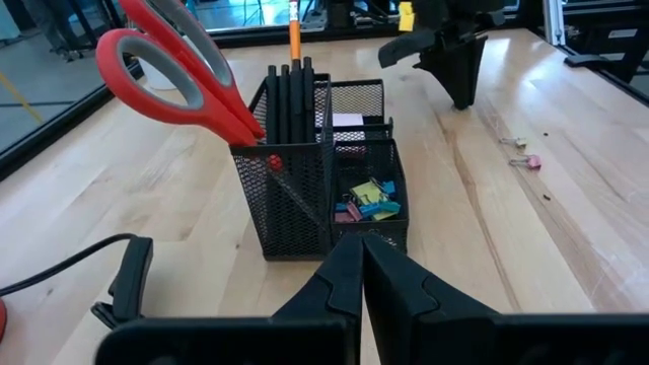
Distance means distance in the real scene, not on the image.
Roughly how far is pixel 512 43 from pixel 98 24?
427.3 centimetres

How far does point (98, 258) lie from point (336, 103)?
280 mm

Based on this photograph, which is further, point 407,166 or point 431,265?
point 407,166

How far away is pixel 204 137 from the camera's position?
0.408 m

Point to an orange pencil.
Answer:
(295, 20)

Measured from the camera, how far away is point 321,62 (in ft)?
1.906

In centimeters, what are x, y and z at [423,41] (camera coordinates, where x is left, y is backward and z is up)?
(-10.6, -35.9, 16.0)

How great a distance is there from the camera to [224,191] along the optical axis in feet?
1.058

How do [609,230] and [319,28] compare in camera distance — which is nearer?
[609,230]

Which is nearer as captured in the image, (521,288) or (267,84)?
(521,288)

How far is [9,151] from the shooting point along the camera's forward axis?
0.385 metres

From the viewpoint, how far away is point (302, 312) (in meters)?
0.059

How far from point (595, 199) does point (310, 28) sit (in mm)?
595

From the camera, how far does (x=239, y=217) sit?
292mm

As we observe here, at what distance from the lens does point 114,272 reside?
256 mm

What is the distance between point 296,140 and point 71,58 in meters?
4.384

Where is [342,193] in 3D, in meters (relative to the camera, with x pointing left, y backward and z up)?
(-0.013, -0.297, -0.006)

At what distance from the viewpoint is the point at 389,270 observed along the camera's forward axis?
0.250 ft
